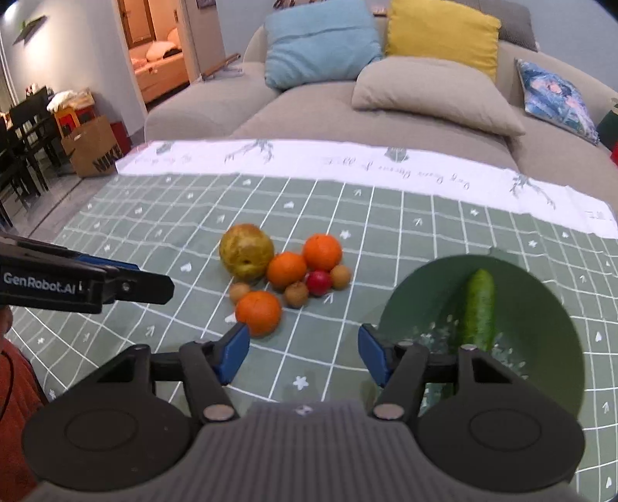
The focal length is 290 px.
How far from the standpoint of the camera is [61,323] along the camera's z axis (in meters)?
0.308

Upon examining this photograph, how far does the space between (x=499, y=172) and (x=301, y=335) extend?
1.629 feet

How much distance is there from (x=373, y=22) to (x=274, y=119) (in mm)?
638

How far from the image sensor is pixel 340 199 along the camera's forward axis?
429 millimetres

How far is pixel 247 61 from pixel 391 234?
113.7cm

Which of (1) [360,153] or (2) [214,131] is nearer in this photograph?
(1) [360,153]

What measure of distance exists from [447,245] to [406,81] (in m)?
0.508

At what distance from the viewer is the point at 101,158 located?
1.451 metres

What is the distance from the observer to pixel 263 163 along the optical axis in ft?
1.732

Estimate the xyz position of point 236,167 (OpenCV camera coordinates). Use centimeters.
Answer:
(-13.5, -18.2, 53.2)

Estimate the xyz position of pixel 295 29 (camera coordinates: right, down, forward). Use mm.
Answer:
(-40, -869, 832)

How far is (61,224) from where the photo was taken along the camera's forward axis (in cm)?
126.5

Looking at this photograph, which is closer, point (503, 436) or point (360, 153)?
point (503, 436)

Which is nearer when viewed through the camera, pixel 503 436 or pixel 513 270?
pixel 503 436

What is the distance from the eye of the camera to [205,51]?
2.108 metres

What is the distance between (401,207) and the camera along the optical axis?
0.405m

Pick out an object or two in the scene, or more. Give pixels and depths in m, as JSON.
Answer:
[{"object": "cucumber", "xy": [479, 309], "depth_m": 0.215}, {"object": "small red fruit", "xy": [318, 282], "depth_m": 0.303}, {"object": "green bowl", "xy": [541, 309], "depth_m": 0.202}, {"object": "tablecloth", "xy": [386, 232], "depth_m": 0.373}, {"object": "paper bag", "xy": [95, 149], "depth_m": 1.398}, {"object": "yellow-green pear", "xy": [247, 250], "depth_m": 0.297}]

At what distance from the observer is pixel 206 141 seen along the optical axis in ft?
2.112
